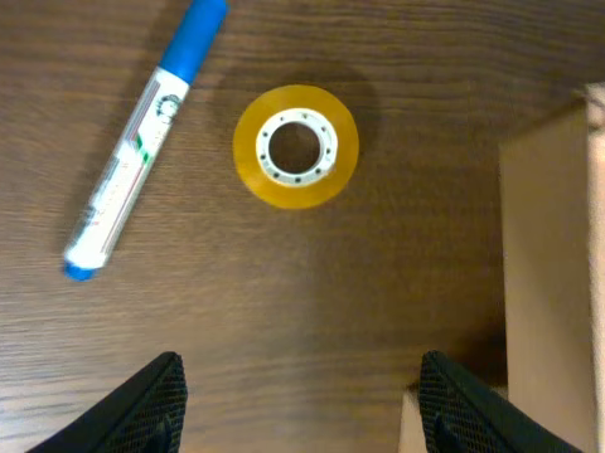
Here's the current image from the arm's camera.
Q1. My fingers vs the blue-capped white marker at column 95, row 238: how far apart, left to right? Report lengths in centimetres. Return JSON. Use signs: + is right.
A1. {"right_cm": -9.4}

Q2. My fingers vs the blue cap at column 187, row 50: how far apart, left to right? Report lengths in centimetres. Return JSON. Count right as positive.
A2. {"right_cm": -5.1}

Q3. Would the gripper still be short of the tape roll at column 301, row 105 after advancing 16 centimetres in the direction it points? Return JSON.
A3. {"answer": false}

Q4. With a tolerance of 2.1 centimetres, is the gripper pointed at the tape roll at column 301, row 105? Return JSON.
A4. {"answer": false}

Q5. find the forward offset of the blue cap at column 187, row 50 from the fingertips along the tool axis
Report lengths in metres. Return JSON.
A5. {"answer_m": 0.121}

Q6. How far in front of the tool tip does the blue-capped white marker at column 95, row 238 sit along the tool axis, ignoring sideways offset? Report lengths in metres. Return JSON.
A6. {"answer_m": 0.089}

